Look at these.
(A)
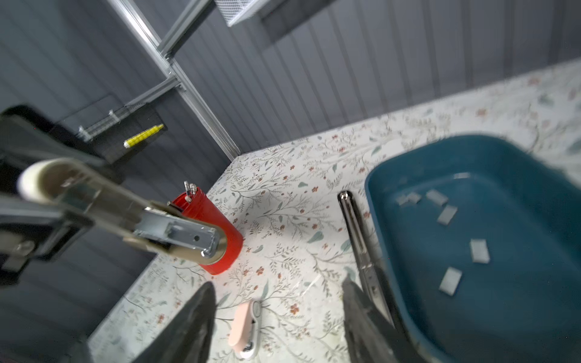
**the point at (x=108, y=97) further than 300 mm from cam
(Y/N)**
Y.

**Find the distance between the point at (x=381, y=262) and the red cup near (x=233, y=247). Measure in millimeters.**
Roughly 290 mm.

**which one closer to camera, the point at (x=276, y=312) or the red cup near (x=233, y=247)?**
The point at (x=276, y=312).

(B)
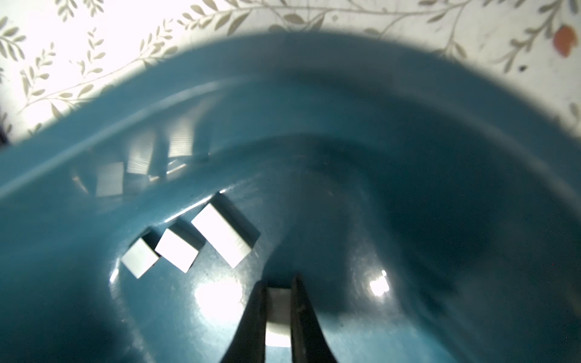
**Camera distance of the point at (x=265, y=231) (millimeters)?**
Roughly 96 mm.

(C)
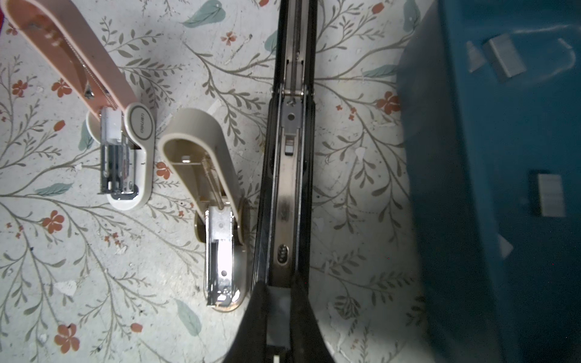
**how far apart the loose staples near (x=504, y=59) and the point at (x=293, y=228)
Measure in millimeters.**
Roughly 171 mm.

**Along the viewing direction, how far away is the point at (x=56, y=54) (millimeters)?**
Roughly 102 mm.

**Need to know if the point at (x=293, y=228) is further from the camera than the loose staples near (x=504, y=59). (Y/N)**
N.

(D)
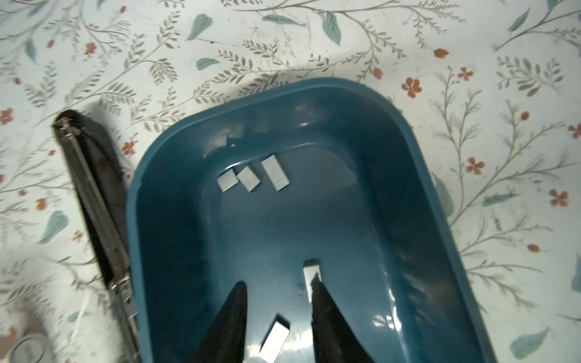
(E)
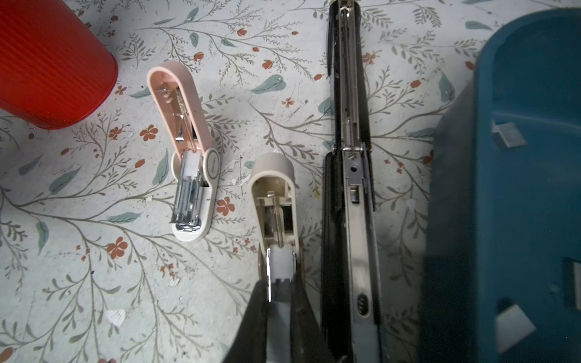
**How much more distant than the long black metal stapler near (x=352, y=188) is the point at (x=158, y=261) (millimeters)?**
Roughly 24 mm.

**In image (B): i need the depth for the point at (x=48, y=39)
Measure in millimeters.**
Roughly 96 mm.

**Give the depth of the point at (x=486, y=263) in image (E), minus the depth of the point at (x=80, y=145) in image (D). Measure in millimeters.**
-94 mm.

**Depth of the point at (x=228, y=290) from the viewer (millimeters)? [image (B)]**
Roughly 100 mm.

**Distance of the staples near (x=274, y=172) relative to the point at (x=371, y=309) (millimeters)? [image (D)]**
Roughly 124 mm.

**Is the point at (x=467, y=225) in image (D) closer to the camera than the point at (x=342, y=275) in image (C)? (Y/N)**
N.

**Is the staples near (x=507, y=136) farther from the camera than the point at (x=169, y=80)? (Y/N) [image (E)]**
Y.

